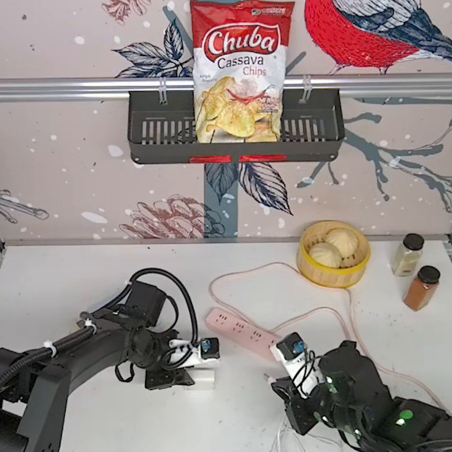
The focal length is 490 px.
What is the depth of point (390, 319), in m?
1.08
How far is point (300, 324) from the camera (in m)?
1.07
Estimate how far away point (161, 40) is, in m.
0.92
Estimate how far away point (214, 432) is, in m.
0.92
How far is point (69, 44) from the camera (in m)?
0.91
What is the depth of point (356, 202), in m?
1.23
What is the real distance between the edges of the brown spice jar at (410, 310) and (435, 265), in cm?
11.0
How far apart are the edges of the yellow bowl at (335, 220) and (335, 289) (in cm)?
17.8
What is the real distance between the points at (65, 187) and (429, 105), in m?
0.83
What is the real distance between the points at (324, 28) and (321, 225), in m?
0.45
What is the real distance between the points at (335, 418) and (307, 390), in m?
0.06
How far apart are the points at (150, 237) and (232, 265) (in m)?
0.23
